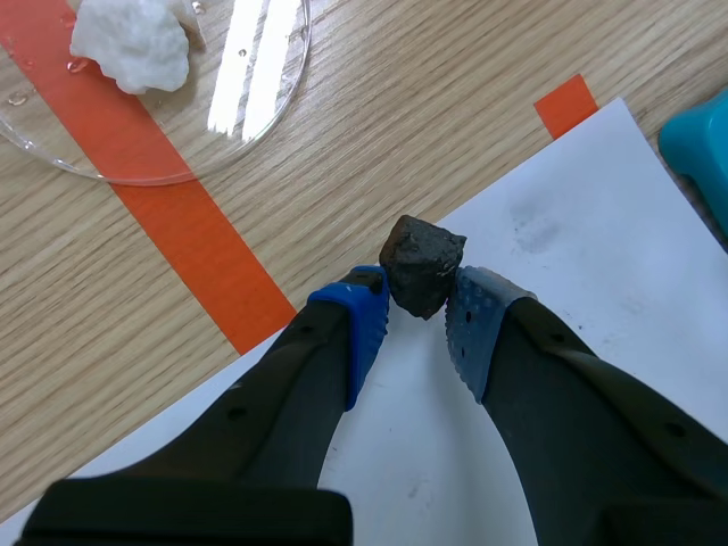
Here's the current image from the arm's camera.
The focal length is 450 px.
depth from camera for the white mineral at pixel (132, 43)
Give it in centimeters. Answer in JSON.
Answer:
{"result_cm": 10.8}
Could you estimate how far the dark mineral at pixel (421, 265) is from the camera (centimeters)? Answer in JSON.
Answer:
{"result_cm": 13.2}
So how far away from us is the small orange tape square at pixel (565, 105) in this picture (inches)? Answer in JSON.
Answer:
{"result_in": 5.5}
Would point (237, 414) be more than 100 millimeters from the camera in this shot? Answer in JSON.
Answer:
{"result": false}
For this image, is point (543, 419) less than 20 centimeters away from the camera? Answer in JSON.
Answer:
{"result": true}
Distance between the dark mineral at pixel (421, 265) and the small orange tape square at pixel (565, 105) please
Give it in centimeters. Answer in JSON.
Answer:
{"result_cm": 7.0}
